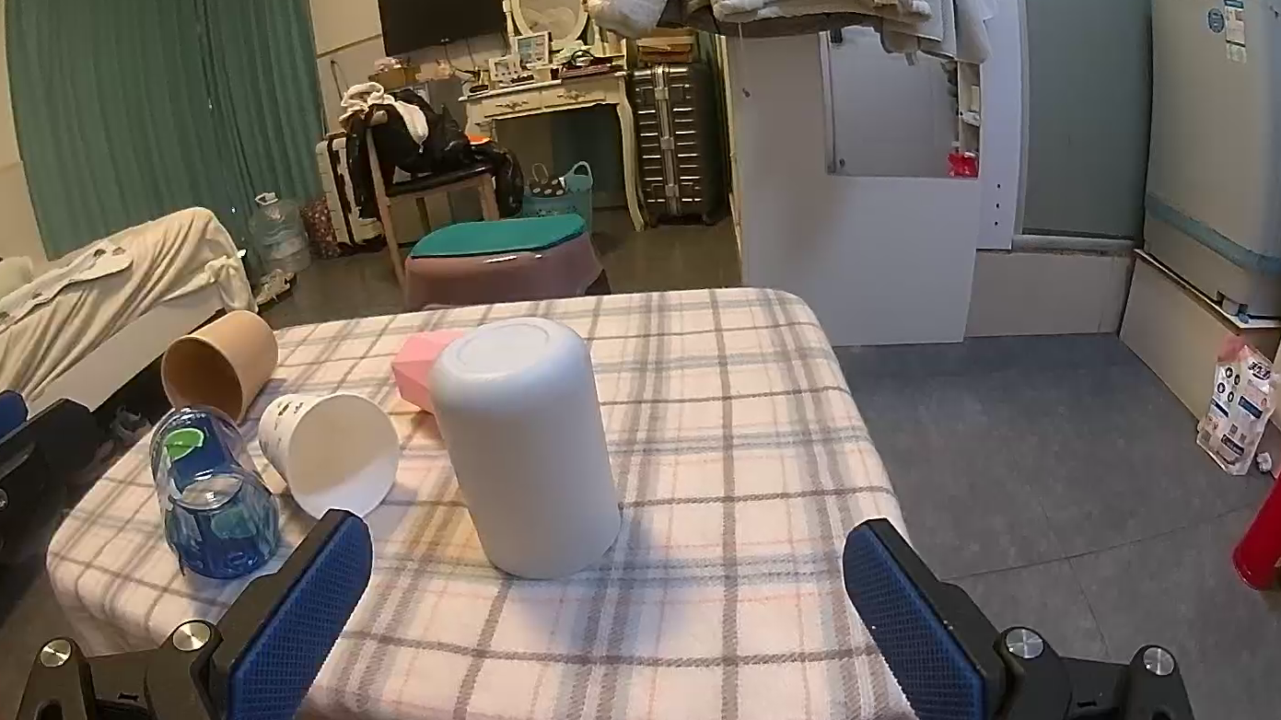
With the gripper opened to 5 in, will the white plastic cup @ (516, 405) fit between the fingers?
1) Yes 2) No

1) Yes

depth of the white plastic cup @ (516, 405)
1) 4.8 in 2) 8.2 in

2) 8.2 in

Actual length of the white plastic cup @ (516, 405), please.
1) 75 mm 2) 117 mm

2) 117 mm

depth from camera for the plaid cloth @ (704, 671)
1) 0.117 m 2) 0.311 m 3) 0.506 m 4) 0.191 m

4) 0.191 m

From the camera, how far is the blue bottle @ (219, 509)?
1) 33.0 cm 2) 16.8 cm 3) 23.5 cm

3) 23.5 cm

